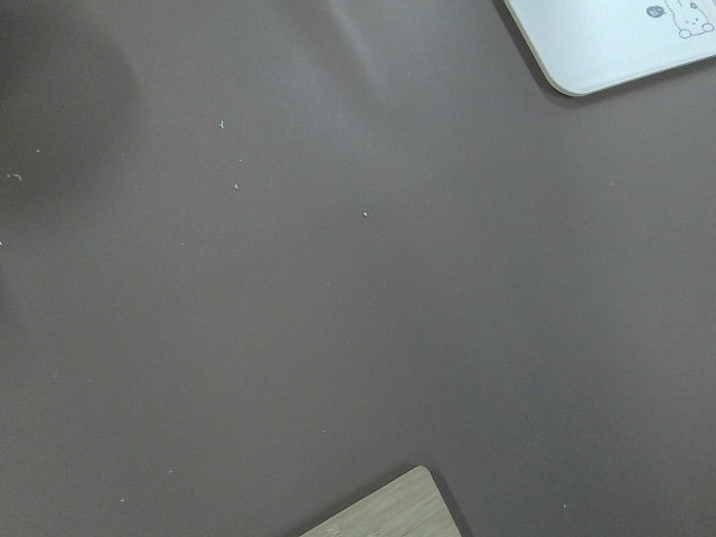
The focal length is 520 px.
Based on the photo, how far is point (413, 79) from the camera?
0.521 metres

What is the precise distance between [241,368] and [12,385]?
0.523ft

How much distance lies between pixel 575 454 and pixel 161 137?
0.447 metres

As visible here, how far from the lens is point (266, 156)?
18.21 inches

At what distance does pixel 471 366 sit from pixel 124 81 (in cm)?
39.0

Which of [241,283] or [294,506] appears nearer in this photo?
[294,506]

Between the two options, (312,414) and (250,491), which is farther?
(312,414)

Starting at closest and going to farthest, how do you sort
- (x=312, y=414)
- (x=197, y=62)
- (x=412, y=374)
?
(x=312, y=414), (x=412, y=374), (x=197, y=62)

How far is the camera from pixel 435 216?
48.2 cm

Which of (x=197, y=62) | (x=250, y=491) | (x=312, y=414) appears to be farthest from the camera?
(x=197, y=62)

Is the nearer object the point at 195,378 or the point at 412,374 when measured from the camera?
the point at 195,378

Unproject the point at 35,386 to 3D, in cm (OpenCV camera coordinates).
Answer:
(-23.2, 8.3, 37.3)

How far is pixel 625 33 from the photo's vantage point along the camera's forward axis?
60.2 centimetres

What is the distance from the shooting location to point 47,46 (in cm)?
44.8

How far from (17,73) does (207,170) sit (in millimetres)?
177

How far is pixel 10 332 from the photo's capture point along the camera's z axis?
14.92 inches

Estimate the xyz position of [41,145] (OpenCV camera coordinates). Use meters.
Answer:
(-0.258, -0.102, 0.422)

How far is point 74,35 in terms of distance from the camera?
17.95 inches

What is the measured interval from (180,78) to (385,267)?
249 millimetres

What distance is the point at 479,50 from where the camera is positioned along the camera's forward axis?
0.550 metres

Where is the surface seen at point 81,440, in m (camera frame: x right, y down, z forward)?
(-0.197, 0.120, 0.369)

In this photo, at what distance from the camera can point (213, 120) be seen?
0.461m

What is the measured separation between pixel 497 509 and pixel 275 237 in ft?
0.941
